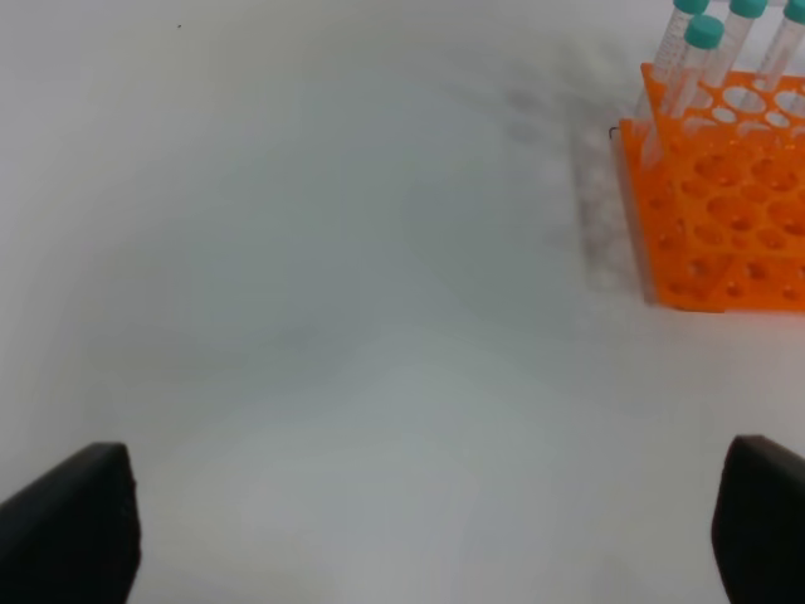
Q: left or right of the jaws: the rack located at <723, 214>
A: right
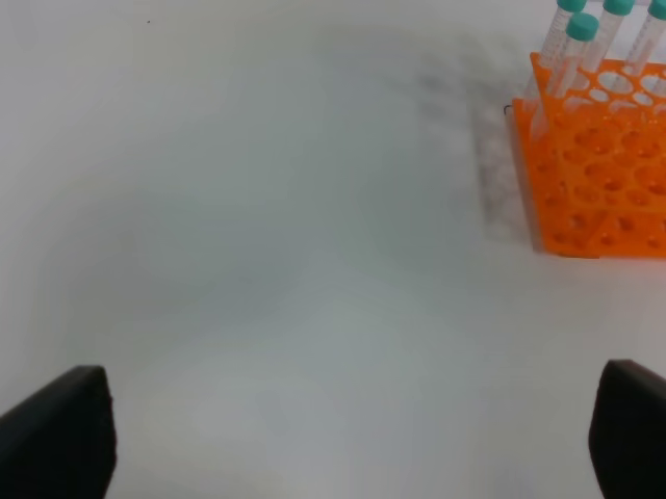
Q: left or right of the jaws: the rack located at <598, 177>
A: right
